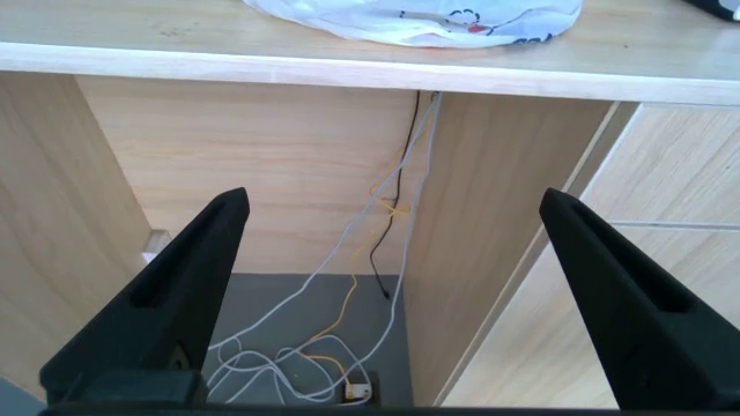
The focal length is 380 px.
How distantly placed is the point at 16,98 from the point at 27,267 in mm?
278

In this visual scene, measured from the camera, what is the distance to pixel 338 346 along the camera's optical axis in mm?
1067

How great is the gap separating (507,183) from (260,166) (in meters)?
0.603

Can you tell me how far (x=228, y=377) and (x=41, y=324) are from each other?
1.492 ft

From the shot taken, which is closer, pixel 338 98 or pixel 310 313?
pixel 338 98

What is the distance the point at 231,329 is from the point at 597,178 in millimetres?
1011

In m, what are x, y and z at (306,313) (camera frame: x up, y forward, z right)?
(-0.273, 1.116, -0.192)

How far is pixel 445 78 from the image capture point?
9.73 inches

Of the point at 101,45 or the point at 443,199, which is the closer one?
the point at 101,45

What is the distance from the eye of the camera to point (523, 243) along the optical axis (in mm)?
432

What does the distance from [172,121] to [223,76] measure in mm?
653

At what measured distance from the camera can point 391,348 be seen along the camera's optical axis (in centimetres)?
107.9

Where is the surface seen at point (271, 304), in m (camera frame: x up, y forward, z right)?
(-0.249, 1.127, -0.301)

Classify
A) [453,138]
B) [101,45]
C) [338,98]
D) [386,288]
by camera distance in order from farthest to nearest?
[386,288]
[338,98]
[453,138]
[101,45]

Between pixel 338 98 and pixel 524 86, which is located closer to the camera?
pixel 524 86

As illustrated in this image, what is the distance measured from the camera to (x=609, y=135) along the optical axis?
30.6cm

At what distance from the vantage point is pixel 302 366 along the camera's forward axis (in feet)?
3.381

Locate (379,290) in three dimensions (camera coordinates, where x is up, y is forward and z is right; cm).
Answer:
(-21.6, 117.4, 2.3)

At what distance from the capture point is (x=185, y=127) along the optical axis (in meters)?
0.803

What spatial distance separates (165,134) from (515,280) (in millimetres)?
758

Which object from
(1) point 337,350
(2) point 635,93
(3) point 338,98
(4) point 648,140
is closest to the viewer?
(2) point 635,93

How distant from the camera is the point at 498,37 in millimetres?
261

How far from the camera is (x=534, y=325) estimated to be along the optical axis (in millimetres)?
532
